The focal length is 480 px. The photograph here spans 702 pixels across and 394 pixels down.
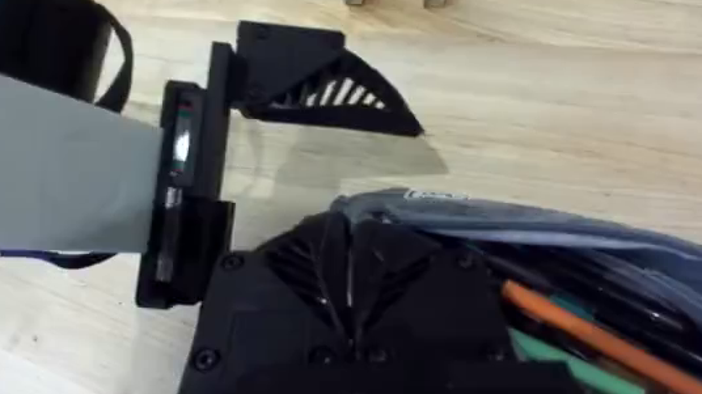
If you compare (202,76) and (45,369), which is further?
(202,76)

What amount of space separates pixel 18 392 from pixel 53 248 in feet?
0.902

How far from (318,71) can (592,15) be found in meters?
0.219

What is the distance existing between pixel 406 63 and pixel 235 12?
0.177 m

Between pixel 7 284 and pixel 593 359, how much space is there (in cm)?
44.1

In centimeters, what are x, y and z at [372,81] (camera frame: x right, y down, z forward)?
(1.1, -5.9, 24.3)

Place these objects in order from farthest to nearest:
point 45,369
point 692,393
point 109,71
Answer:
point 109,71
point 45,369
point 692,393

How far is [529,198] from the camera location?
0.302m

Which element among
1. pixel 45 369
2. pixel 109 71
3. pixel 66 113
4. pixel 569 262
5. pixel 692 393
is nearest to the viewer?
pixel 66 113

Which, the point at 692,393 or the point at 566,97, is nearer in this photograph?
the point at 692,393

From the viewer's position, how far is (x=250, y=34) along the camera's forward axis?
0.760 feet

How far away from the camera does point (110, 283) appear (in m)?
0.372

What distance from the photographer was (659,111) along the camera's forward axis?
298mm

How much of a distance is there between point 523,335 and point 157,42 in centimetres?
40.2

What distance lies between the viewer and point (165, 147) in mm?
209

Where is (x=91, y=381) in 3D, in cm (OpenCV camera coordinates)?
(-18.9, 13.4, 34.7)

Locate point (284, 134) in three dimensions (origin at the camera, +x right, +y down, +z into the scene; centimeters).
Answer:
(-5.2, -4.9, 37.2)

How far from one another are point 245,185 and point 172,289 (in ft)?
0.536

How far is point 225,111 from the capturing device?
0.721 ft

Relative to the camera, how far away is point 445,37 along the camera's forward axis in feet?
1.183

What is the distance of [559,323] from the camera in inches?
9.53

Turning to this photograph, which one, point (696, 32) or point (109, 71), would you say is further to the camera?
point (109, 71)

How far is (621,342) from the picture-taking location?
0.764ft
